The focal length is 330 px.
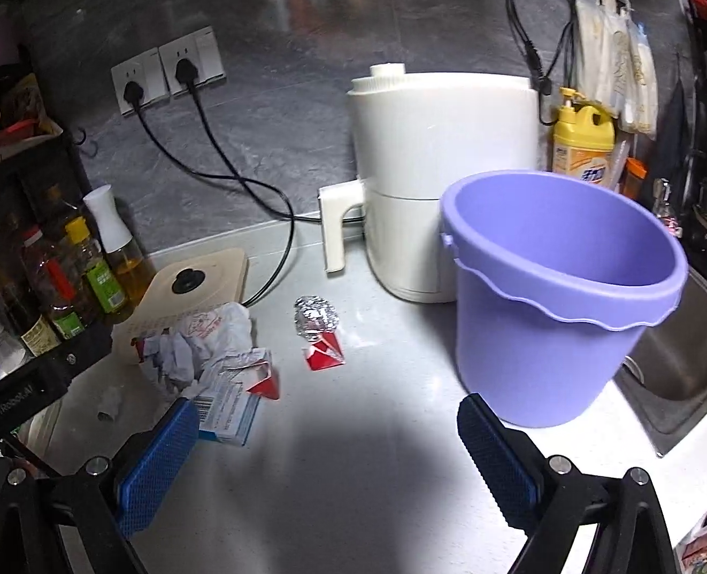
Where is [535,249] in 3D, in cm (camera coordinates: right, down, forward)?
(18.5, -4.0, 29.6)

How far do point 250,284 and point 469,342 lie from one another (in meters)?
0.341

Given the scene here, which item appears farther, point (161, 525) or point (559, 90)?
point (559, 90)

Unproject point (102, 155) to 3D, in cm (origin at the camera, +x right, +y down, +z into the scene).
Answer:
(-40.8, -22.7, 39.5)

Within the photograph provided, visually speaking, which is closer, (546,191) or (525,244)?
(546,191)

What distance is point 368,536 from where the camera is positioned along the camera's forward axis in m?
0.188

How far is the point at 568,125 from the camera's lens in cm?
42.9

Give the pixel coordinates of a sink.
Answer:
(685, 364)

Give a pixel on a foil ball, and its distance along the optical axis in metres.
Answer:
(315, 316), 0.353 metres

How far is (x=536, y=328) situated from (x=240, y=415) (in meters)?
0.246

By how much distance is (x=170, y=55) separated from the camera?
334 millimetres

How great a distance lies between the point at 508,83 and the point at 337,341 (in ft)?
1.044

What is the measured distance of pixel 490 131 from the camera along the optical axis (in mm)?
264

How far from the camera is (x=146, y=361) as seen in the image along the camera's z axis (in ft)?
0.875

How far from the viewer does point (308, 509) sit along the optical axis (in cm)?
20.9

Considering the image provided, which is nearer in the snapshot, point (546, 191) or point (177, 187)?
point (546, 191)

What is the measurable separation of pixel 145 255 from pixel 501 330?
1.895 ft

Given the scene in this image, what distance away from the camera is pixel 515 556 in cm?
15.3

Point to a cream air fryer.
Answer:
(439,177)

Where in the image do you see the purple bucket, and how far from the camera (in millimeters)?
(556, 305), 143 millimeters

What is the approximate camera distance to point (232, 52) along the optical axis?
36.1 centimetres
